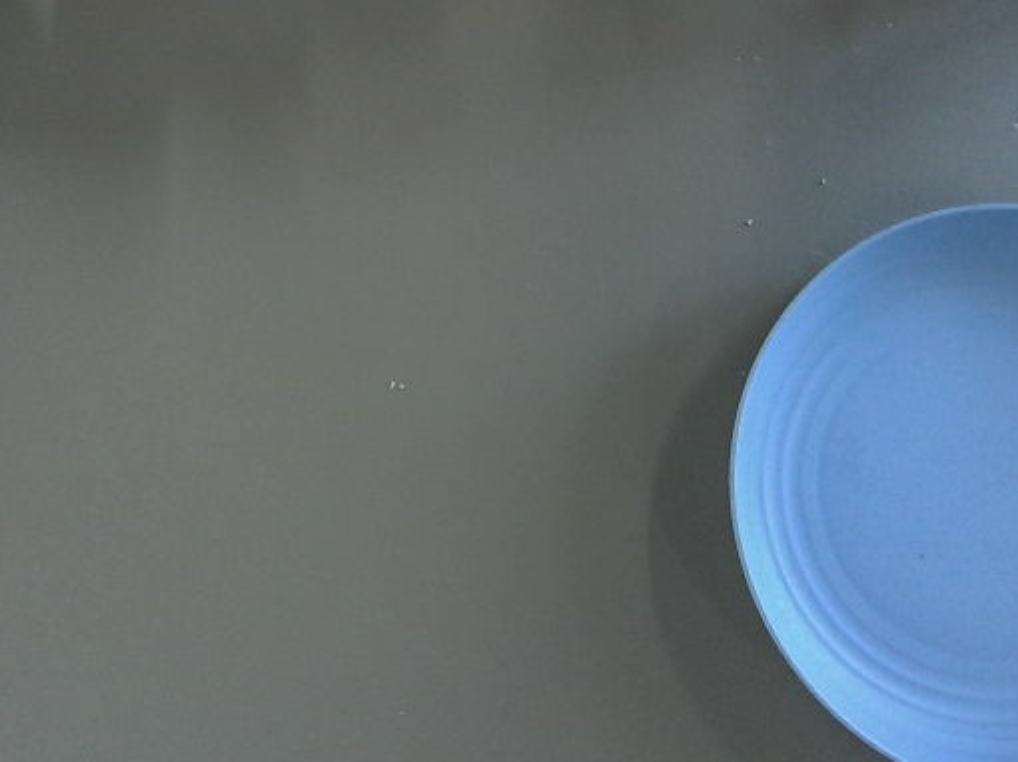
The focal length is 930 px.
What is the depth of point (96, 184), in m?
0.399
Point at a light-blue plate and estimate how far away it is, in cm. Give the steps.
Pixel: (919, 493)
Endpoints: (883, 230), (883, 755)
Apparent size = 755 - 230 = 525 px
Actual size ~ 19.9 cm
Distance = focal length * actual size / apparent size = 930 * 19.9 / 525 = 35.3 cm
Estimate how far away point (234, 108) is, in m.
0.402
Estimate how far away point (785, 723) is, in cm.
36.6
